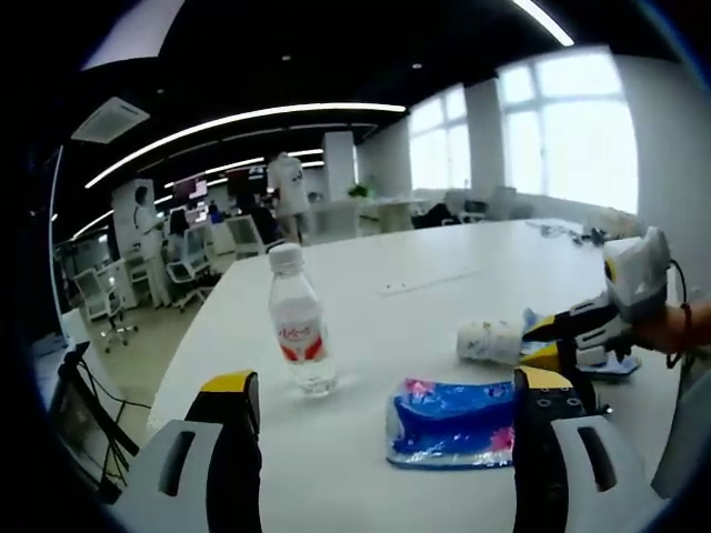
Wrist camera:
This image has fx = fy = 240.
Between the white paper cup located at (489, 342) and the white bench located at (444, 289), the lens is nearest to the white paper cup.
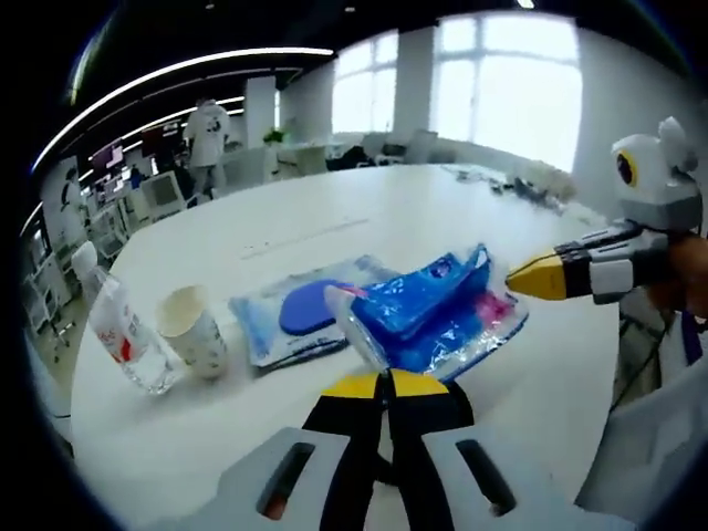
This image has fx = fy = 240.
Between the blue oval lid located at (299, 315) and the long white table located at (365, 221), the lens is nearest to the blue oval lid.
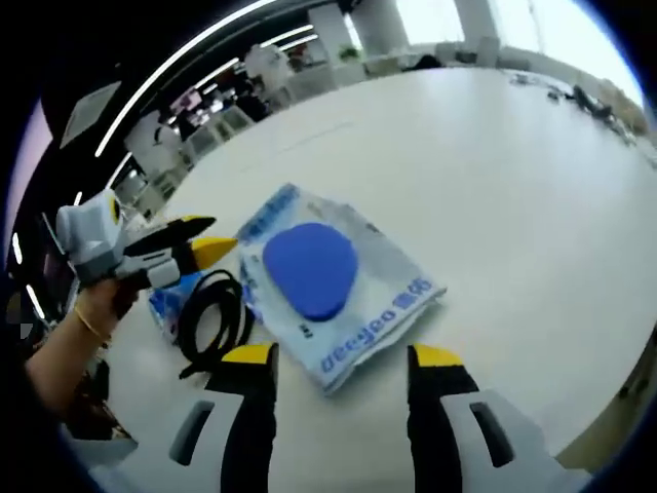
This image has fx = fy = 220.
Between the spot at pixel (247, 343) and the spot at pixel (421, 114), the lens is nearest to the spot at pixel (247, 343).
